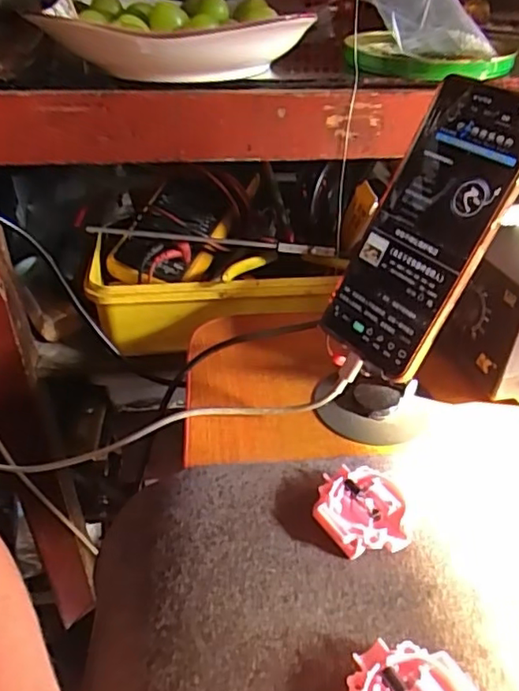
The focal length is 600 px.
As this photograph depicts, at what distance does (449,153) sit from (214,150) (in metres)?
0.168

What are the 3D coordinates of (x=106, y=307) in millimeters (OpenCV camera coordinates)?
(-131, -32, 520)

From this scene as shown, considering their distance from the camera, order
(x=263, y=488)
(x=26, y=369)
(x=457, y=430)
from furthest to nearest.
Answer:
1. (x=26, y=369)
2. (x=457, y=430)
3. (x=263, y=488)

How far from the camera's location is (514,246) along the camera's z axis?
1.528 ft

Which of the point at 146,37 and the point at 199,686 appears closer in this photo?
the point at 199,686

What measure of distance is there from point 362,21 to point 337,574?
45.1 centimetres

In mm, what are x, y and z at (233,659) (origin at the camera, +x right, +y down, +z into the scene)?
(-11, 137, 260)

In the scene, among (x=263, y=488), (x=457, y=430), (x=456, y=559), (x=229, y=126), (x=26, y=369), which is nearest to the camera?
(x=456, y=559)

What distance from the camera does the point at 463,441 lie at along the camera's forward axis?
38.0cm

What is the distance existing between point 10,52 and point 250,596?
0.412m

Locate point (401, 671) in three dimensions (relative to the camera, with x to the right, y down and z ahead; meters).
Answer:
(0.059, 0.134, 0.243)

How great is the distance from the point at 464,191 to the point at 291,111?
0.160 meters

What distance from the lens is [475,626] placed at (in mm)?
274

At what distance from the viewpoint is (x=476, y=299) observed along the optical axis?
413 millimetres

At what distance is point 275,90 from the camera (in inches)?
16.80

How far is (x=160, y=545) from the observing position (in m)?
0.316

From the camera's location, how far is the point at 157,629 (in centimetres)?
27.8

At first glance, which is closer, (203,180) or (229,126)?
(229,126)

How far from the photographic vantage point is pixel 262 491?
0.339 m

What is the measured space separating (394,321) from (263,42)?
7.83 inches

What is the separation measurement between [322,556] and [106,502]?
0.451 m

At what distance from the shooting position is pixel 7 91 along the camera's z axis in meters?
0.406

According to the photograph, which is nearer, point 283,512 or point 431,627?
point 431,627
